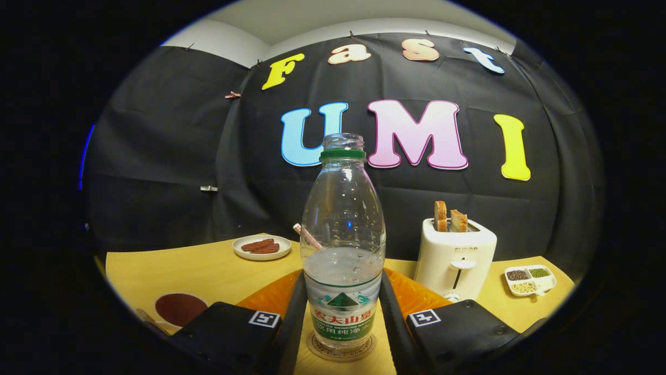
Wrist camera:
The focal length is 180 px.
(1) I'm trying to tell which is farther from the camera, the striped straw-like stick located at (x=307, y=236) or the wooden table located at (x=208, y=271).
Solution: That would be the wooden table.
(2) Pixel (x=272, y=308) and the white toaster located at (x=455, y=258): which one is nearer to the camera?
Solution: Pixel (x=272, y=308) is nearer.
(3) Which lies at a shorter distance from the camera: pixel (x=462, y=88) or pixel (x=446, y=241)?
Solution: Should be pixel (x=446, y=241).
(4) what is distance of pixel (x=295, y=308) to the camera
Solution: 8.0cm.
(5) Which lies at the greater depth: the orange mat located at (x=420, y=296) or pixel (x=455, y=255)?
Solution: Probably pixel (x=455, y=255).
